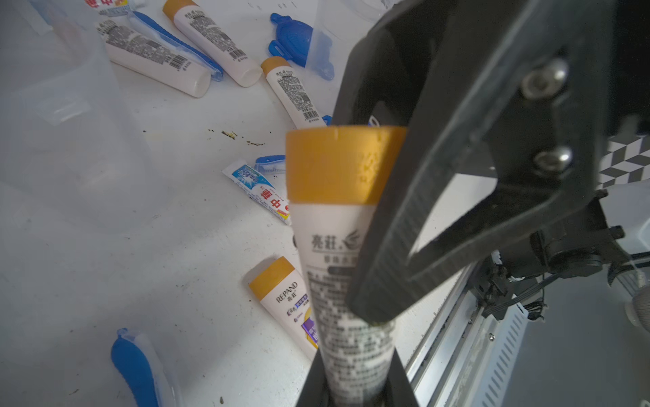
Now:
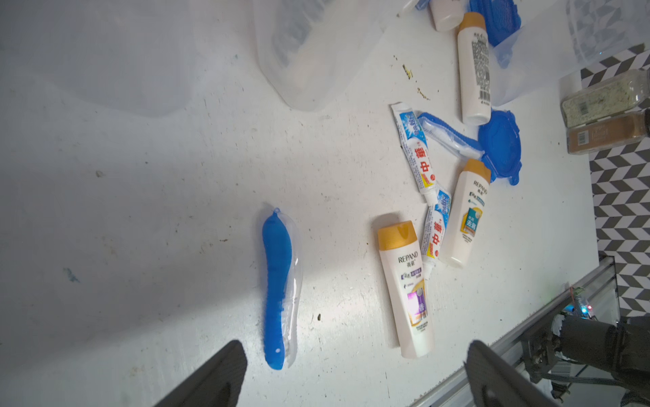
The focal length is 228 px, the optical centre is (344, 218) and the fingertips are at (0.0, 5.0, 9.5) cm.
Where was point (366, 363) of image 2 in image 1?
out of view
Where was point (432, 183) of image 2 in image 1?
[288, 213]
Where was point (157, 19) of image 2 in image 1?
out of view
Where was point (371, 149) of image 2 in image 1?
[217, 217]
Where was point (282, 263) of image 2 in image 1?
[144, 378]
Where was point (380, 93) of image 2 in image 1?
[206, 166]
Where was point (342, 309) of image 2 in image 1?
[247, 377]
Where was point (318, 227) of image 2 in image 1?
[184, 317]
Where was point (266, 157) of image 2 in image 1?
[99, 288]
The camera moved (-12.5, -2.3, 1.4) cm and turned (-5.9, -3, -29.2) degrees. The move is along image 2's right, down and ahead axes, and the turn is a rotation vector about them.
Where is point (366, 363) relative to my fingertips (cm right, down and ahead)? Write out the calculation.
In image 1: out of view, so can't triangulate
Depth ≈ 21.3 cm
Right of the camera ≈ 1.9 cm
Down from the camera ≈ 12.7 cm
Offset = (right, down, depth) − fingertips = (1.9, 12.7, 21.3) − (0.0, 5.0, 9.5) = (1.9, 7.7, 11.8) cm
Would the fingertips close on that exact spot? no
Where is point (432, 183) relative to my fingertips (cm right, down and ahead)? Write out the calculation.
In image 1: (288, 213)
Lens distortion: small
Corrected for the turn = (288, 213) rotated by (5.9, 3, 29.2) degrees = (315, 167)
Disparity in x = 315 − 432 = -117 px
Pixels from centre = 315 − 344 = -29 px
Depth = (focal length × move right − pixels from centre × move ahead) ÷ disparity = (228 × (-12.5) − (-29) × 1.4) ÷ (-117) = (-2850 − (-40.6)) ÷ (-117) = -2809.4 ÷ (-117) = 24.0 cm
Right of the camera ≈ 9.2 cm
Down from the camera ≈ -3.4 cm
Offset = (right, down, depth) − fingertips = (9.2, -3.4, 24.0) − (0.0, 5.0, 9.5) = (9.2, -8.4, 14.5) cm
Would the fingertips close on that exact spot? no
